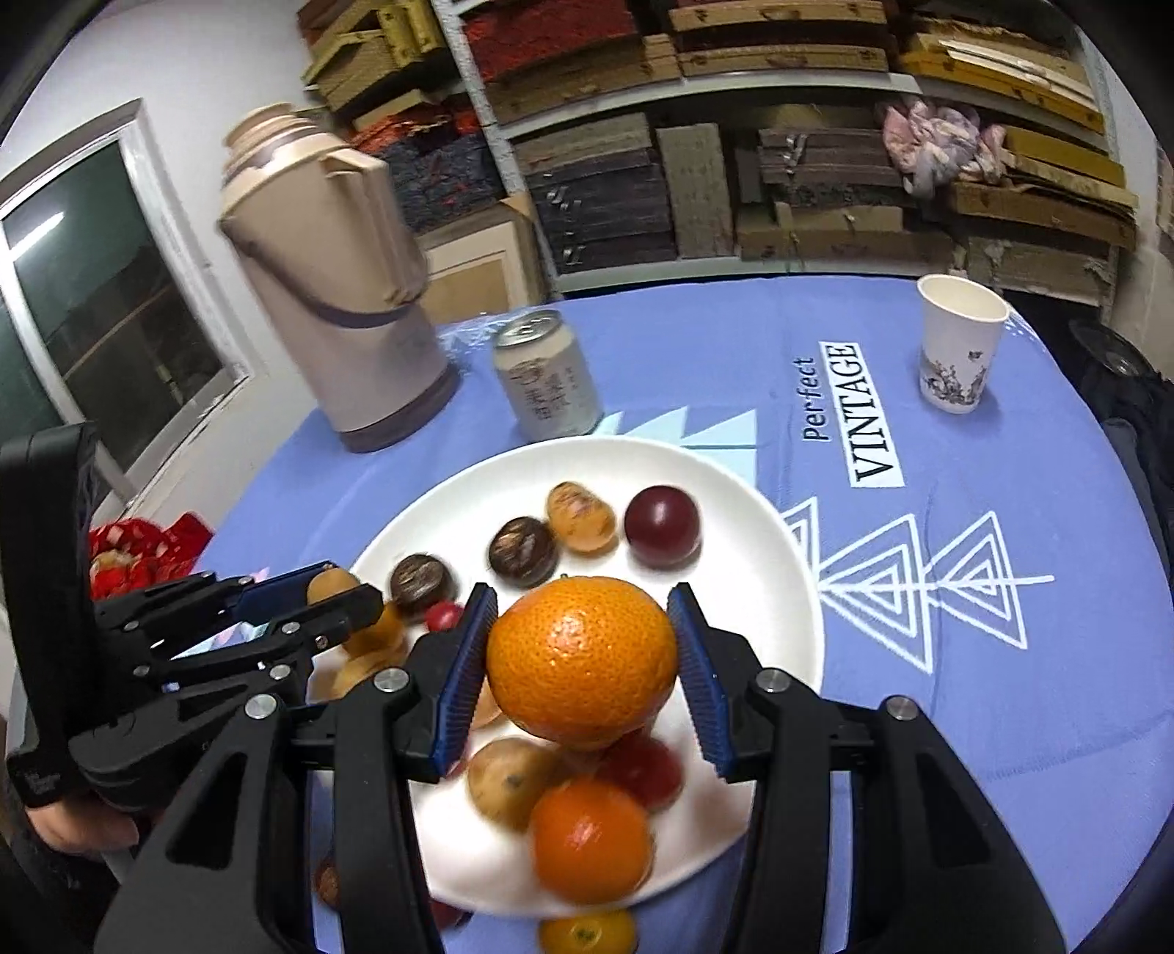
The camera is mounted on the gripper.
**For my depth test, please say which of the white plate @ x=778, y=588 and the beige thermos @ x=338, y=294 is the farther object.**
The beige thermos

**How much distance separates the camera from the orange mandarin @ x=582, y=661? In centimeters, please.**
About 9.1 cm

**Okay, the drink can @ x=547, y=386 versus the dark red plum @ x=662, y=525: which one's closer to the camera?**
The dark red plum

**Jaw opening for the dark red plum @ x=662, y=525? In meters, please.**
About 0.038 m

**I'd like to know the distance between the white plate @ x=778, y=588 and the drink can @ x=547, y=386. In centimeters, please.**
About 20.1 cm

